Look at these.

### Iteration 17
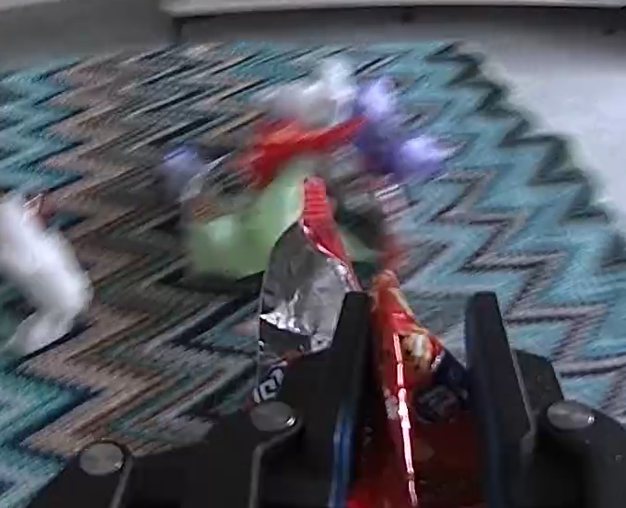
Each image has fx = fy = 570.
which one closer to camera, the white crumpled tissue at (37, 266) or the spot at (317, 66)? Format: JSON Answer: {"value": "white crumpled tissue at (37, 266)"}

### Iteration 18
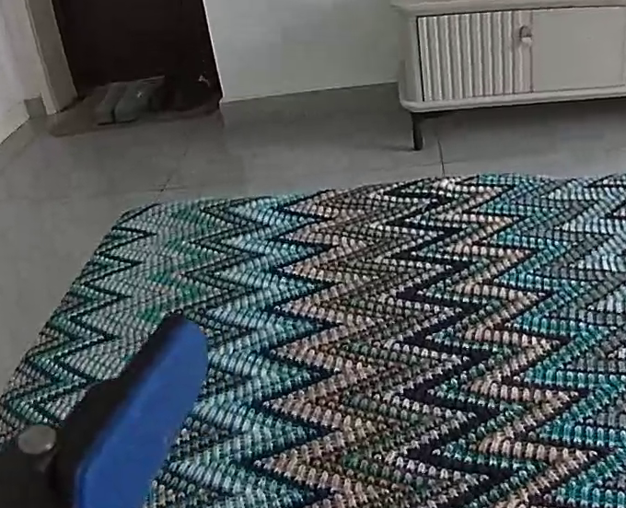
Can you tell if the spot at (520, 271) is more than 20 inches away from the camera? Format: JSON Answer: {"value": false}
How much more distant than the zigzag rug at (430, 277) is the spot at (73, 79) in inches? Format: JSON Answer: {"value_in": 82.4}
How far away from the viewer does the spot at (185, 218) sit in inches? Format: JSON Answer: {"value_in": 19.8}
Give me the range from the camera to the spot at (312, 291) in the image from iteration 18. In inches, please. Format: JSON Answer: {"value_in": 15.8}
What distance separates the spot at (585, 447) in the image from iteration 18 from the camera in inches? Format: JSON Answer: {"value_in": 10.1}
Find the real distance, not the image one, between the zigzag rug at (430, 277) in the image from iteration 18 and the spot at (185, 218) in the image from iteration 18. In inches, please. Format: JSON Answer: {"value_in": 9.1}
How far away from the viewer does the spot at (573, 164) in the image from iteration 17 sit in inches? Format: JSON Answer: {"value_in": 14.8}
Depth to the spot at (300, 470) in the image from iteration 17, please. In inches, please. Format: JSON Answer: {"value_in": 3.2}
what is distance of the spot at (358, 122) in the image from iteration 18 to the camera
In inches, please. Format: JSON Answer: {"value_in": 66.4}
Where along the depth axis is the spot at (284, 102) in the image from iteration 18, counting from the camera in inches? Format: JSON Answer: {"value_in": 68.9}
